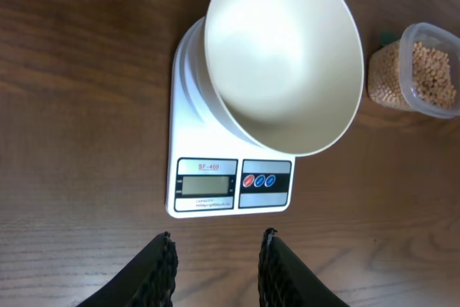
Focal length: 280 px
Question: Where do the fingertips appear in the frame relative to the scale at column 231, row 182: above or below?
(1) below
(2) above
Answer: 1

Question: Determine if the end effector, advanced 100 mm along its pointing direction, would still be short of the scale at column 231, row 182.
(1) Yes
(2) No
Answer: 1

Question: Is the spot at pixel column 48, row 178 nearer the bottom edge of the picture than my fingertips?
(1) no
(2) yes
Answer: 1

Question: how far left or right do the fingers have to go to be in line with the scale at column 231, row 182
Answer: right: 0.5 in

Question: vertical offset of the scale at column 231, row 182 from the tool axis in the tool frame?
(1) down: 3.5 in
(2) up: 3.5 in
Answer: 1

